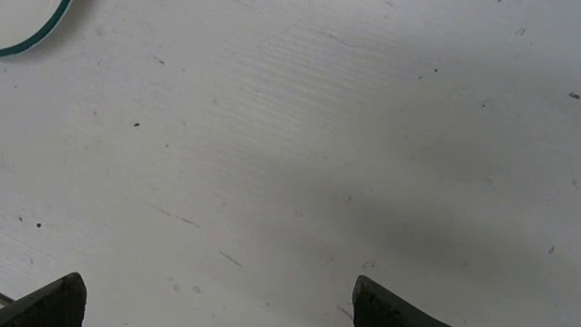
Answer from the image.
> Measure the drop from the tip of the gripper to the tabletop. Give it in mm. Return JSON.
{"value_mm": 128}
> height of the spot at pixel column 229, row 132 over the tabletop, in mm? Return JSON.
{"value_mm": 0}
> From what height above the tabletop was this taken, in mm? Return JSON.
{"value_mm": 239}
